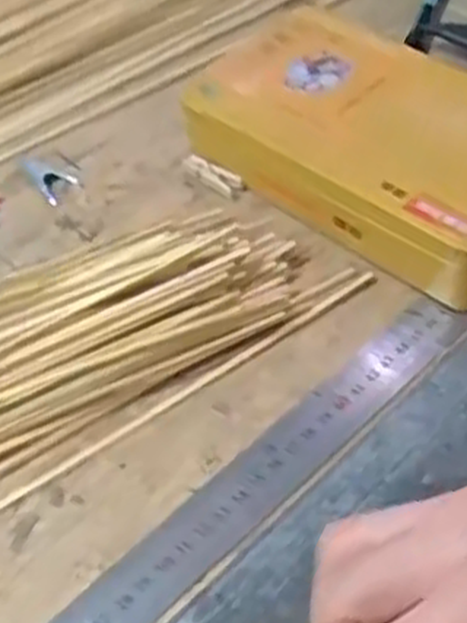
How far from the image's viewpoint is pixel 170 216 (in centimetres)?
45.6

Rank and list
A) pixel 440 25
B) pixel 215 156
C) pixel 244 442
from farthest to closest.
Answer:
1. pixel 440 25
2. pixel 215 156
3. pixel 244 442

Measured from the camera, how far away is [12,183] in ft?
1.580

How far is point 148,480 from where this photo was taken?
36.7cm

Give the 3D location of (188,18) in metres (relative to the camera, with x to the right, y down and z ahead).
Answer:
(-0.026, -0.180, 0.587)

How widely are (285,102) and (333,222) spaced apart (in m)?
0.071

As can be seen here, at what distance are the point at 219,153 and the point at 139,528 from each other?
0.653 ft

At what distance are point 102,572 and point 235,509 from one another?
5.5cm

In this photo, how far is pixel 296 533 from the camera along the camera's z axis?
340mm

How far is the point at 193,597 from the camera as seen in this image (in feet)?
1.078

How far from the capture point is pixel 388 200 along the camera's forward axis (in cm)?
40.2

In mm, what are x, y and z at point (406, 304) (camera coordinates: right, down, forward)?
(79, -3, 413)

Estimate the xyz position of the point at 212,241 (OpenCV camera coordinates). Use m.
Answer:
(-0.009, -0.030, 0.411)

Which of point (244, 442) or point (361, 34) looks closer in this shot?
point (244, 442)

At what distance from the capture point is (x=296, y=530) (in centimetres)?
34.1

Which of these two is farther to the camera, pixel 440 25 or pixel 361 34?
pixel 440 25

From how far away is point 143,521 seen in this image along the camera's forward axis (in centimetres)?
35.5

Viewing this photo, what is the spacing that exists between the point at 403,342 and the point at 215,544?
12.5 cm

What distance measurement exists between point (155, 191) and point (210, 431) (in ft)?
0.480

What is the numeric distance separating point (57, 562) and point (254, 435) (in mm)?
92

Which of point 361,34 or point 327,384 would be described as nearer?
point 327,384

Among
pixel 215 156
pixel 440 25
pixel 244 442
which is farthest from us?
pixel 440 25

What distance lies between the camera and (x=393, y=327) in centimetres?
40.4
